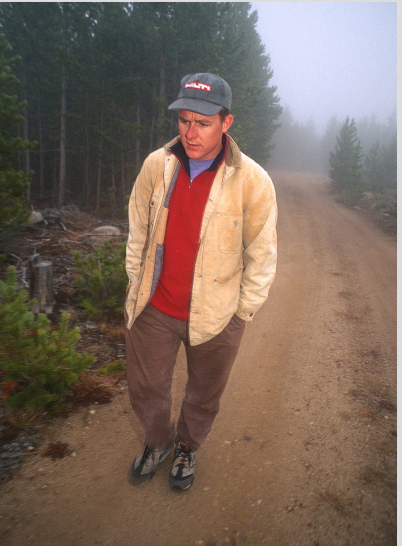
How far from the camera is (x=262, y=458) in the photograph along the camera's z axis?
8.12ft

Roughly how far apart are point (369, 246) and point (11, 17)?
40.5 feet

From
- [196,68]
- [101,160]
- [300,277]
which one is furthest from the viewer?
[101,160]

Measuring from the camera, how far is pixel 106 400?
9.64 feet

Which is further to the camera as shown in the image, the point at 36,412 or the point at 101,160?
the point at 101,160

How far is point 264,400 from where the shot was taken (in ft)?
10.4

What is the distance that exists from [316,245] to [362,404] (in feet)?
23.3

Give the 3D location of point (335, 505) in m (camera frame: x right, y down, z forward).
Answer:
(0.83, 1.44, 2.13)

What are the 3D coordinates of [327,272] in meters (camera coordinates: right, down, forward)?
(2.70, -0.01, 7.51)

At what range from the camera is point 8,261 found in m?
5.56

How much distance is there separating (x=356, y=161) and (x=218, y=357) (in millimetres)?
20261

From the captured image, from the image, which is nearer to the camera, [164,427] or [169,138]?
[164,427]

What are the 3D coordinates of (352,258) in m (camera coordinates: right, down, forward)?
(3.69, -0.34, 8.60)

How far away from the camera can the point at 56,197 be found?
1893 cm

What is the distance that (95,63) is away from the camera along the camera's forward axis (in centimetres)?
1422

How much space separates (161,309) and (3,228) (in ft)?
13.5

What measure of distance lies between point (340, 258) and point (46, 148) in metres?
19.9

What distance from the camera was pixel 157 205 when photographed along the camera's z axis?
1.92 m

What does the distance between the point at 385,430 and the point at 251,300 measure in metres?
1.85

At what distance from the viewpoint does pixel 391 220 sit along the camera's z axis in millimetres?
13271

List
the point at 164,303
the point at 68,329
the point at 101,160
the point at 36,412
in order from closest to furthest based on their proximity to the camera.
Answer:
1. the point at 164,303
2. the point at 36,412
3. the point at 68,329
4. the point at 101,160

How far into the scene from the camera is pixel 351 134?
2203 cm

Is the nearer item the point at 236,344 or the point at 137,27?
the point at 236,344
